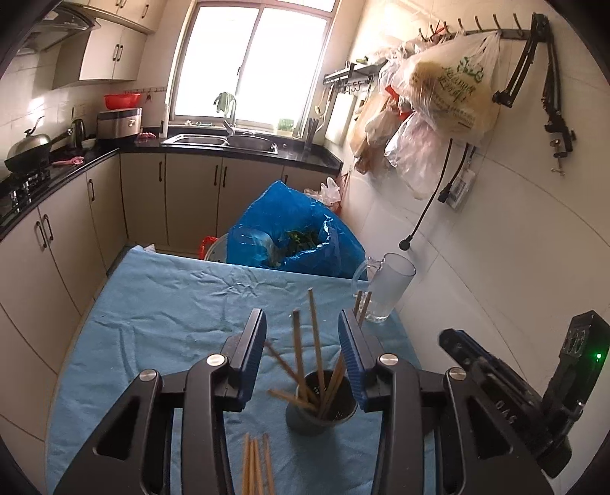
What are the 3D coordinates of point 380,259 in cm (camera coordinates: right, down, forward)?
(29.6, 1.8, 86.5)

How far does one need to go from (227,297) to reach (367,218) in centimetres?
72.9

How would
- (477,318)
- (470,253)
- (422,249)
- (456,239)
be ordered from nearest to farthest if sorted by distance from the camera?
1. (477,318)
2. (470,253)
3. (456,239)
4. (422,249)

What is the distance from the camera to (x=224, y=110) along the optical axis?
134.2cm

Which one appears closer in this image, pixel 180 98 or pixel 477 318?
pixel 477 318

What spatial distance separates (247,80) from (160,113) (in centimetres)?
74.0

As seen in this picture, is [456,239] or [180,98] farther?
[180,98]

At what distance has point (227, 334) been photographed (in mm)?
398

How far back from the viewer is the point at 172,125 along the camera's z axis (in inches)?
56.86

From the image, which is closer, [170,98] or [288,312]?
[288,312]

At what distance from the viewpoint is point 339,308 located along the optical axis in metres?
0.529

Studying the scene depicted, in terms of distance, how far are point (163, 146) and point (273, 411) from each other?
1.427m

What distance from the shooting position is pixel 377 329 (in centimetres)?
50.1

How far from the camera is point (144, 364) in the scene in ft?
0.952

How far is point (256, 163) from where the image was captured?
1.278 meters

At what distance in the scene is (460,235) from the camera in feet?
1.646

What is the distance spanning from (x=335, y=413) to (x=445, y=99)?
2.013ft

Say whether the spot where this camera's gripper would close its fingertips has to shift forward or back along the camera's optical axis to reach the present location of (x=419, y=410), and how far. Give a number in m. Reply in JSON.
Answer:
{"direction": "back", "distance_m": 0.079}

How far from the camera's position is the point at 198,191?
1311 mm

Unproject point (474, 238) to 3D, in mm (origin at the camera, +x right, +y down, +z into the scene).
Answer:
(416, -38, 457)

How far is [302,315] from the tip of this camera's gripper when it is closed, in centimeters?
36.8

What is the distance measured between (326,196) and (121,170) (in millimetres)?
1324

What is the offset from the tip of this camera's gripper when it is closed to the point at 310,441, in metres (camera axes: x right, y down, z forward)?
(0.012, 0.249, 0.142)

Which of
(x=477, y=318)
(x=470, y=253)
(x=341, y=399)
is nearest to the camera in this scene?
(x=341, y=399)

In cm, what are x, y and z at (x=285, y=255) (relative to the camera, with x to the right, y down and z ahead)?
(-6.2, 0.2, 84.1)

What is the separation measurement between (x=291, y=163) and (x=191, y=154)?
1.965 ft

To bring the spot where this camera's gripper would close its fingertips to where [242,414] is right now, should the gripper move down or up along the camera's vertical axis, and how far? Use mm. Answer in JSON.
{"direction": "down", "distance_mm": 206}
